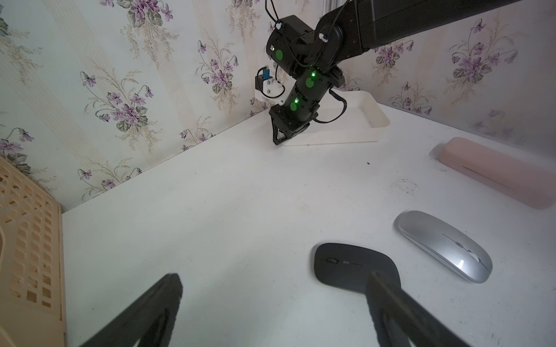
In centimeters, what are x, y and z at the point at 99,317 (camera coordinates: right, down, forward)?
(-23.6, 18.5, 26.1)

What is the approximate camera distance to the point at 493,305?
238 millimetres

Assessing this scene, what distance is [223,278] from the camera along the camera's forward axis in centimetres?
28.3

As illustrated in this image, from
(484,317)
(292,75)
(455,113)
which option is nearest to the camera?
(484,317)

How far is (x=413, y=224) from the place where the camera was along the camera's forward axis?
0.309 metres

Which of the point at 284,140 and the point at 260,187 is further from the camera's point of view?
the point at 284,140

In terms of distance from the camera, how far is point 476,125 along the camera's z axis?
1.728ft

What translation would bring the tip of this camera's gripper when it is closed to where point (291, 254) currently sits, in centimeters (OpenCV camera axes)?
(2.5, 6.9, 20.3)

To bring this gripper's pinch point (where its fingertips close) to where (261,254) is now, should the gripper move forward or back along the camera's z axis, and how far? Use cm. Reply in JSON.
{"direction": "forward", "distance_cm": 20.6}

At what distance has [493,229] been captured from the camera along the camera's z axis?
30.2 centimetres

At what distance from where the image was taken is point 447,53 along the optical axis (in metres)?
0.509

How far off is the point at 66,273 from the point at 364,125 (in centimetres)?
66.6

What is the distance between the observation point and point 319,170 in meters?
0.415

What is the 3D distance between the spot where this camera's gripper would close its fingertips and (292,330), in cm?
19.3

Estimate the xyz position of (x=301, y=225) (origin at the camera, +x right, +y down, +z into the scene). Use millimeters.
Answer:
(44, 86, 330)

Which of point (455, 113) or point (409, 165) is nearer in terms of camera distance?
point (409, 165)

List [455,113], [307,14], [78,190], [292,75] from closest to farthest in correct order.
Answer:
1. [292,75]
2. [78,190]
3. [455,113]
4. [307,14]

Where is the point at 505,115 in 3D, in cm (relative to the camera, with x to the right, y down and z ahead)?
(56.6, -12.9, 47.7)

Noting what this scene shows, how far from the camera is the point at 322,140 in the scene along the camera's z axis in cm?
47.2

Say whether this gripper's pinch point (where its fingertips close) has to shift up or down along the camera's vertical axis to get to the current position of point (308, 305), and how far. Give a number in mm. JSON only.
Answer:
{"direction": "down", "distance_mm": 112}

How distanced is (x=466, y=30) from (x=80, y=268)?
91.3 cm

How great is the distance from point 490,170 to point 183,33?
2.114 ft

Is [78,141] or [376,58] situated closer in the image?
[78,141]

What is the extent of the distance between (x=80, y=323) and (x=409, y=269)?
45.2 cm

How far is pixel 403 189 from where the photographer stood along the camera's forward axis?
0.366 meters

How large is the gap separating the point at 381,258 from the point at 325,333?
119 millimetres

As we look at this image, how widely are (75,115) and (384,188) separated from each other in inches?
23.68
